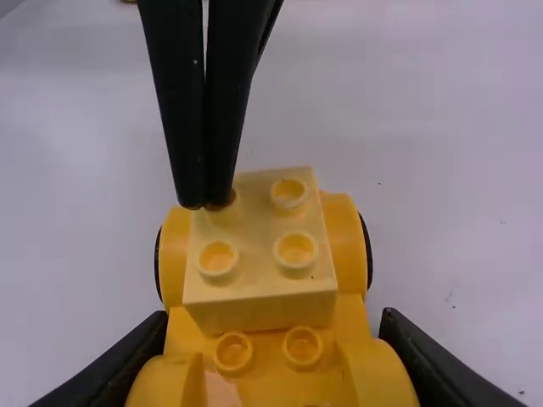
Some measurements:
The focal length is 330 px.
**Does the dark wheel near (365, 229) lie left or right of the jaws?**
right

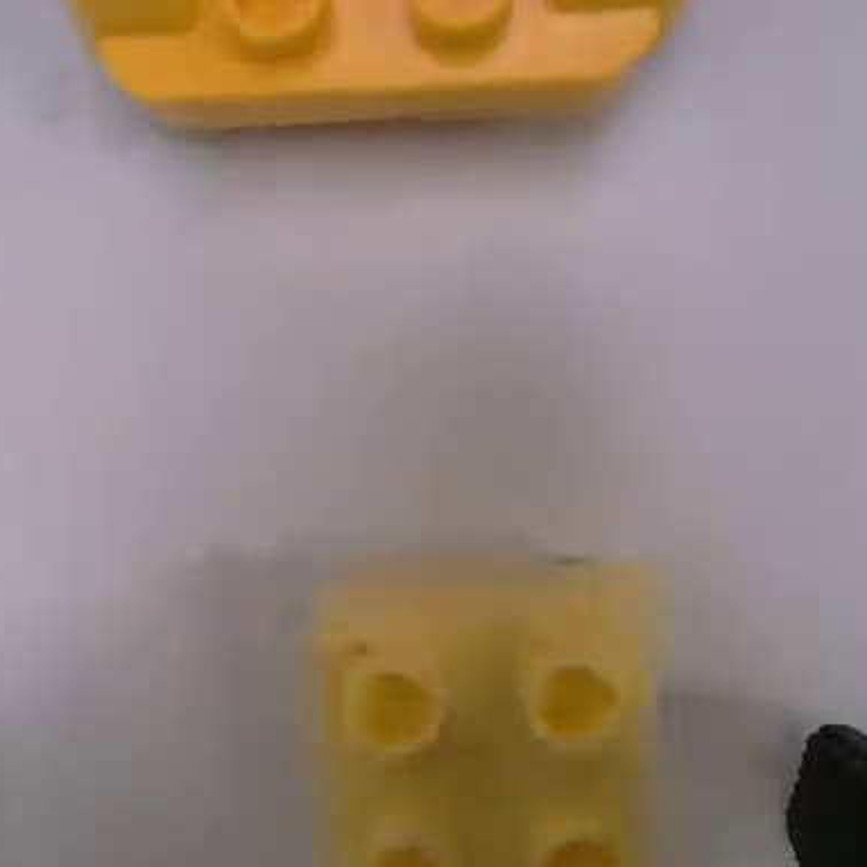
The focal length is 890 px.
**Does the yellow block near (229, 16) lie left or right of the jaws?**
left

